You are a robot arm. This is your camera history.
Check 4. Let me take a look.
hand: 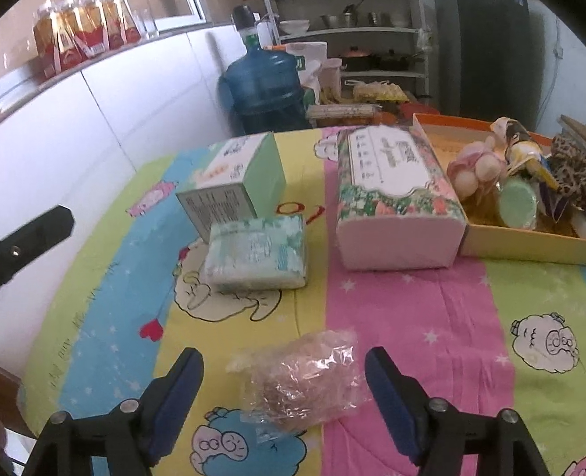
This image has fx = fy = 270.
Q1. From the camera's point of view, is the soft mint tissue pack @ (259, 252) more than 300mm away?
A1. no

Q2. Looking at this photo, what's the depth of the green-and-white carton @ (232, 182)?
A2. 196mm

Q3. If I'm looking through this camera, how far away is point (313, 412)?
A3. 122mm

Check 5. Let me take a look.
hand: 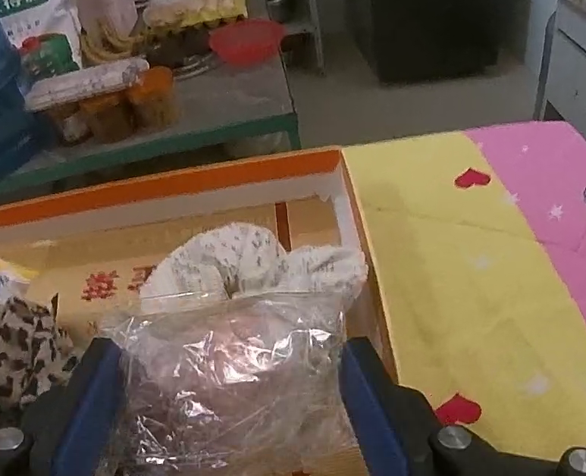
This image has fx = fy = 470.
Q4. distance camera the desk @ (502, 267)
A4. 220mm

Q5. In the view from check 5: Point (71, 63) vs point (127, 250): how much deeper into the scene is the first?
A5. 819mm

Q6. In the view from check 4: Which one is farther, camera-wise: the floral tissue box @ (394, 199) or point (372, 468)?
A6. the floral tissue box @ (394, 199)

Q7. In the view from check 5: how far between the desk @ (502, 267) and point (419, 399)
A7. 149mm

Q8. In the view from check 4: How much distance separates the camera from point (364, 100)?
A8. 1204mm

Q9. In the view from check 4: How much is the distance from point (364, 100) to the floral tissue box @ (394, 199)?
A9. 1283mm

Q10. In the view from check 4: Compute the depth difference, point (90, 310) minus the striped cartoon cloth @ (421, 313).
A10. 70mm

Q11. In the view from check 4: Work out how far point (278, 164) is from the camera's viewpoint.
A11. 269mm

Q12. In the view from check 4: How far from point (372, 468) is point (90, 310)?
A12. 307mm

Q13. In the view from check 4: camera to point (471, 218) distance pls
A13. 205mm

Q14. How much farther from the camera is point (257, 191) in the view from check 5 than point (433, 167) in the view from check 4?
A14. 79mm

